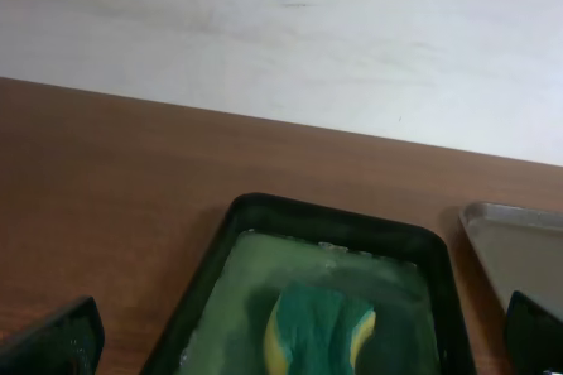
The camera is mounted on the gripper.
**Question:** Please estimate the fingertips' distance from the sponge. I need it in centimeters.
**Answer:** About 18.3 cm from the sponge.

